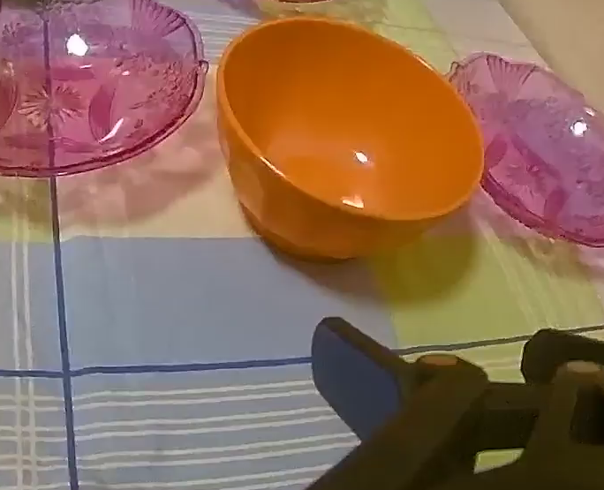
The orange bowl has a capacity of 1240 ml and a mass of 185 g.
Of the orange bowl at pixel (349, 137) and the spot at (15, 389), which one is farther from the camera? The orange bowl at pixel (349, 137).
Q: distance between the orange bowl at pixel (349, 137) and the spot at (203, 155)? Use centimetres. 9.3 centimetres.
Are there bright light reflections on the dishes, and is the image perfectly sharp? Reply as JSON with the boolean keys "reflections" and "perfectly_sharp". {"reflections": true, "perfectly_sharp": false}
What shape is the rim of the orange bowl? Round
From this vantage point, how far off is the spot at (10, 221)? Use centimetres. 32.8 centimetres.
What's the range from the camera to the spot at (463, 319)? Use centimetres. 38.8 centimetres.
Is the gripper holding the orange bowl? No, the gripper is not holding the orange bowl.
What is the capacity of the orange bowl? 1240 ml
